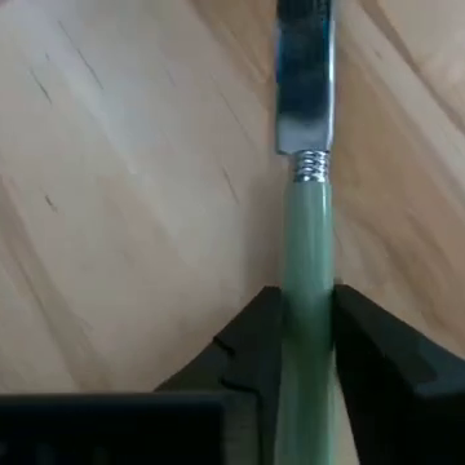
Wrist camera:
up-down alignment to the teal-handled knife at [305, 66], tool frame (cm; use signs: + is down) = -5.8
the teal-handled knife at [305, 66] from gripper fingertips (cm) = 6.5
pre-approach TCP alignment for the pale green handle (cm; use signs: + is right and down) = -0.2, 1.8
